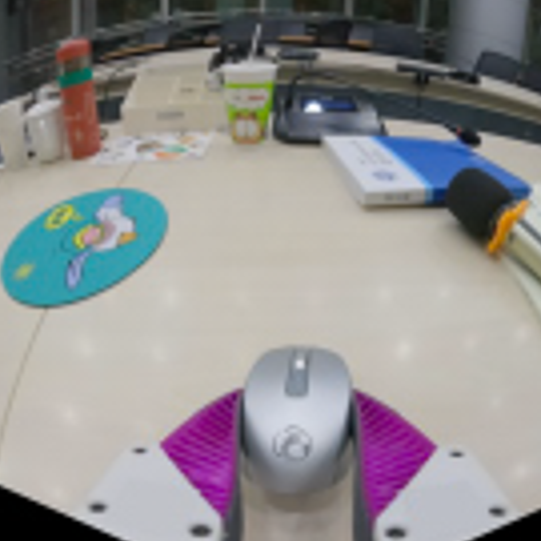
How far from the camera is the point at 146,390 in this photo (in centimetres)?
22.8

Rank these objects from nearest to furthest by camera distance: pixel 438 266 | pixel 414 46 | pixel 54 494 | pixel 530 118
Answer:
pixel 54 494
pixel 438 266
pixel 530 118
pixel 414 46

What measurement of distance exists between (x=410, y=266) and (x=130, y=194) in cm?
35.5

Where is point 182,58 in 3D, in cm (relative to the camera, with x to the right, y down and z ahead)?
(-52.0, -118.8, 167.2)

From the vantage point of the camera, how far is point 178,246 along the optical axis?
353mm

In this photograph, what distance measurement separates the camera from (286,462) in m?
0.14

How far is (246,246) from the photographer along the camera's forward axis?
353 mm

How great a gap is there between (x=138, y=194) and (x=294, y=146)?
0.28 meters

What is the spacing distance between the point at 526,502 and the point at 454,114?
2.65m

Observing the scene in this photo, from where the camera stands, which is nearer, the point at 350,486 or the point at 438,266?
the point at 350,486

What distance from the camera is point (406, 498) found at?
76mm

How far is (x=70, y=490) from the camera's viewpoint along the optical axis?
0.528ft

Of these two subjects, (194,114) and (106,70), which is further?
(106,70)

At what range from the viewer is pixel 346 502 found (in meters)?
0.17

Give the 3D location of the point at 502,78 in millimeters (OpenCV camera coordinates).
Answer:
(2275, -1924, 2508)

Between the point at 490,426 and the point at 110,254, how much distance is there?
37.5 centimetres

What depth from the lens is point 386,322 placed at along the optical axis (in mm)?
277

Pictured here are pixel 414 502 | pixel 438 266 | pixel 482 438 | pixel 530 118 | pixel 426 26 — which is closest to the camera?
pixel 414 502

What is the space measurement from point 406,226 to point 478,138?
1.032 feet

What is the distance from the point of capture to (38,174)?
0.52m

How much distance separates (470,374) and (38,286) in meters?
0.40

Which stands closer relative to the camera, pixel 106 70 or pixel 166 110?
pixel 166 110

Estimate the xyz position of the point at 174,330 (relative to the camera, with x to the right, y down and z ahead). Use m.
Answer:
(-0.077, 0.048, 0.270)
